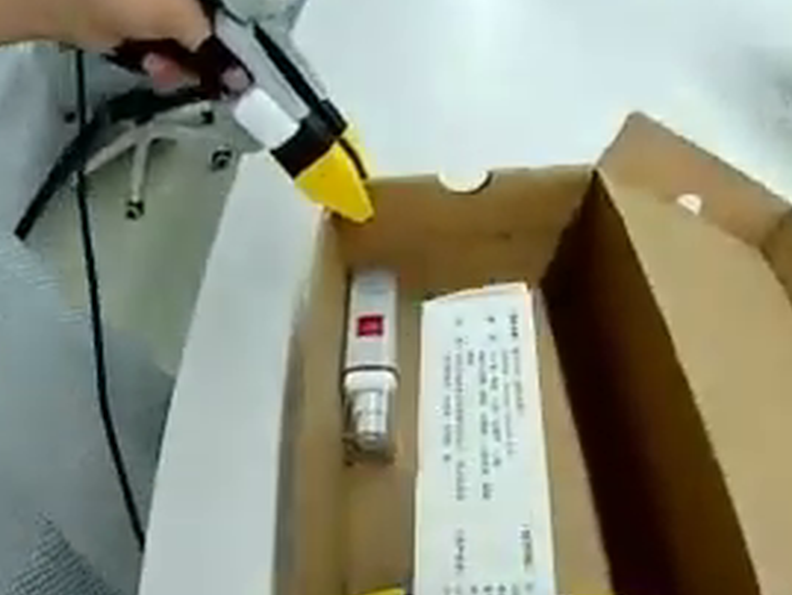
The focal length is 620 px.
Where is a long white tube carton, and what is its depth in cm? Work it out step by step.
Pixel: (484, 543)
Edge pixels: (415, 549), (554, 545)
Apparent span = √((554 - 415)² + (549 - 545)²) = 139 px
Real span ≈ 2.6 cm
Distance from the camera = focal length · real span / apparent span = 620 · 2.6 / 139 = 11.6 cm
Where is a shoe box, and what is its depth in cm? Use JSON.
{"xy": [719, 425], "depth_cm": 23.1}
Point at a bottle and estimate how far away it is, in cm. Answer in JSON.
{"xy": [369, 360], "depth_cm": 32.1}
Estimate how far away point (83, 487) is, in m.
0.273
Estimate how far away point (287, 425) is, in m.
0.327
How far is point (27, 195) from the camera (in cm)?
157.0
